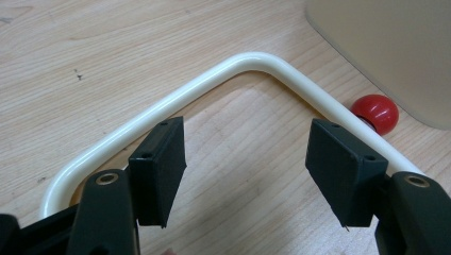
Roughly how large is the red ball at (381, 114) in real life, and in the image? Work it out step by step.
Physical span ≈ 2.3 cm
Edges: (361, 98), (395, 125)
Span in pixels = √((395 - 361)² + (125 - 98)²) = 43 px
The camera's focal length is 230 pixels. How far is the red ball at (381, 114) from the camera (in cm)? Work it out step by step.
Distance from the camera = focal length · physical span / span in pixels = 230 · 2.3 / 43 = 12.3 cm
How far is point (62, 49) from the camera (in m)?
0.169
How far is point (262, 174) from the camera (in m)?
0.133
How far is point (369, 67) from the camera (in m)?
0.157
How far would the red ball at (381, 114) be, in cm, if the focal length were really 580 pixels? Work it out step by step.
Distance from the camera = focal length · physical span / span in pixels = 580 · 2.3 / 43 = 31.0 cm
